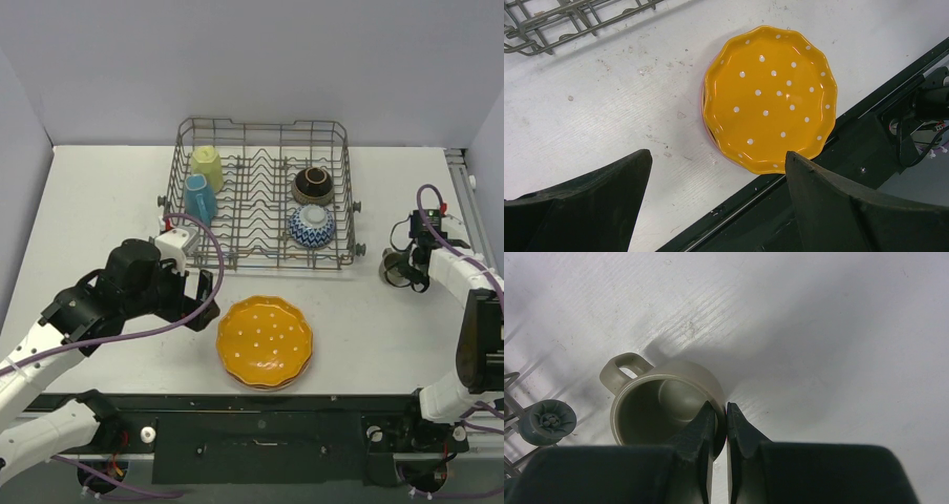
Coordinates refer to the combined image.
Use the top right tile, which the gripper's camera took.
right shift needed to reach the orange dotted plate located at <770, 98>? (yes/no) Yes.
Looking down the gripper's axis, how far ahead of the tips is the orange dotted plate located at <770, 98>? 15.0 cm.
